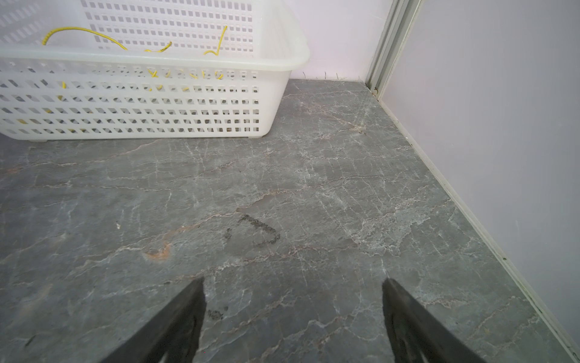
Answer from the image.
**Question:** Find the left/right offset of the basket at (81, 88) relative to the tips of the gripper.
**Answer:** 18 centimetres left

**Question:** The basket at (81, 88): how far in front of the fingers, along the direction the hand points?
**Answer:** 13 centimetres

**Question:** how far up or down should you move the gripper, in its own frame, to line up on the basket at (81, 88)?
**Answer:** 7 centimetres up

